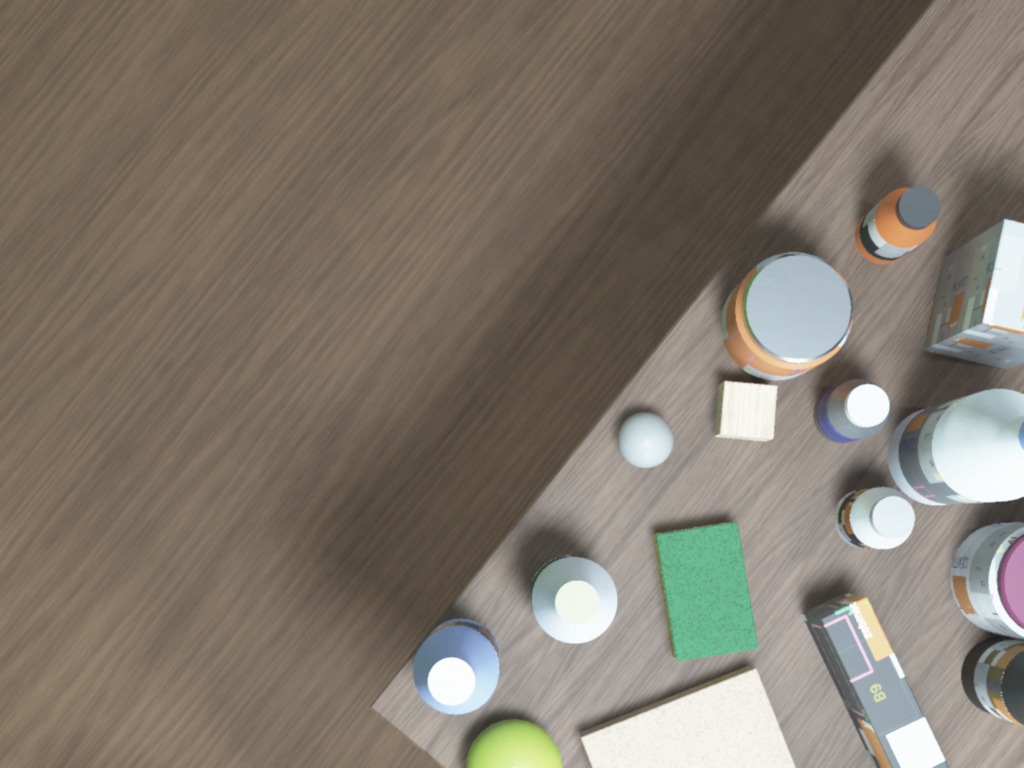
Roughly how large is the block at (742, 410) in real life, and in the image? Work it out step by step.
Physical span ≈ 4.3 cm
Opposite edges: (717, 408), (774, 413)
Span in pixels = √((774 − 717)² + (413 − 408)²) = 57 px
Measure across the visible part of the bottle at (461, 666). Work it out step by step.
Physical span ≈ 5.9 cm
Opposite edges: (413, 666), (498, 666)
Span in pixels = 498 − 413 = 85 px
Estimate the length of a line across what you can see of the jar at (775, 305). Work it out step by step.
Physical span ≈ 8.4 cm
Opposite edges: (746, 276), (828, 358)
Span in pixels = √((828 − 746)² + (358 − 276)²) = 116 px
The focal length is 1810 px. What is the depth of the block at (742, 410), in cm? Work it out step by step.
Depth = focal length × physical span / span in pixels = 1810 × 4.3 / 57 = 136.5 cm
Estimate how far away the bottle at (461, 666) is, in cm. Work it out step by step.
Depth = focal length × physical span / span in pixels = 1810 × 5.9 / 85 = 125.6 cm
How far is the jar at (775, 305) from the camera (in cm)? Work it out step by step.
Depth = focal length × physical span / span in pixels = 1810 × 8.4 / 116 = 131.1 cm
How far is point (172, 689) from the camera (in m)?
2.064
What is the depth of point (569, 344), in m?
2.097
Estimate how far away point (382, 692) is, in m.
1.402
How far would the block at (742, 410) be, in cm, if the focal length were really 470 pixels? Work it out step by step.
Depth = focal length × physical span / span in pixels = 470 × 4.3 / 57 = 35.5 cm
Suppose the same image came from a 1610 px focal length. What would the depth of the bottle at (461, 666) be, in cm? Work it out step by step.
Depth = focal length × physical span / span in pixels = 1610 × 5.9 / 85 = 111.8 cm
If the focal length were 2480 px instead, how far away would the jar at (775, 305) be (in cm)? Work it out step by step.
Depth = focal length × physical span / span in pixels = 2480 × 8.4 / 116 = 179.6 cm
